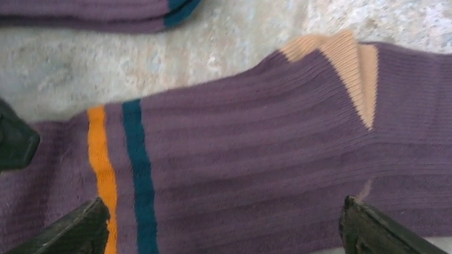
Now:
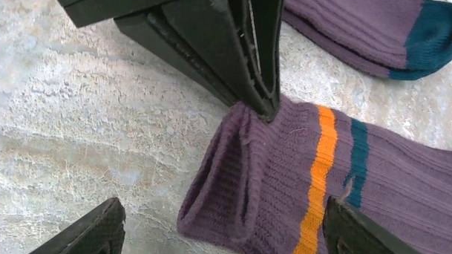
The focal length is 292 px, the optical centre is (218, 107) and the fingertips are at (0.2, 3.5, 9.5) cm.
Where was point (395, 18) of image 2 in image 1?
out of view
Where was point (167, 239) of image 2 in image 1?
out of view
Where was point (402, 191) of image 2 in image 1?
[192, 151]
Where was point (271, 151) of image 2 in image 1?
[46, 191]
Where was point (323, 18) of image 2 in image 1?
[83, 5]
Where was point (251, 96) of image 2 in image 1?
out of view
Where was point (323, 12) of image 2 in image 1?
out of view
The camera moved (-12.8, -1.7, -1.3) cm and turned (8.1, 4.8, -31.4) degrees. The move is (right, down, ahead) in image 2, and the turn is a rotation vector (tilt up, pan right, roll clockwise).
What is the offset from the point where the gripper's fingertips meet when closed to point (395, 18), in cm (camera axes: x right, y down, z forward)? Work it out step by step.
Same point in image 1: out of view, so can't triangulate
Depth by eye: about 21.1 cm
Right of the camera: about 13.0 cm
Down from the camera: about -6.5 cm
Offset = (right, down, depth) - fingertips = (13.0, -6.5, 21.1) - (0.2, 3.5, 9.5) = (12.8, -10.0, 11.6) cm
Between the fingers? no
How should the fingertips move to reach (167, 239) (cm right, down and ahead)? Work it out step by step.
Same point in image 1: out of view, so can't triangulate
Depth by eye: about 12.5 cm
Right of the camera = (x - centre x) * depth / focal length = (167 - 218) * 12.5 / 292 = -2.2 cm
Down from the camera = (y - centre y) * depth / focal length = (239 - 107) * 12.5 / 292 = 5.7 cm
Offset = (right, down, depth) - fingertips = (-2.2, 5.7, 12.5) - (0.2, 3.5, 9.5) = (-2.4, 2.2, 3.0) cm
Between the fingers? no
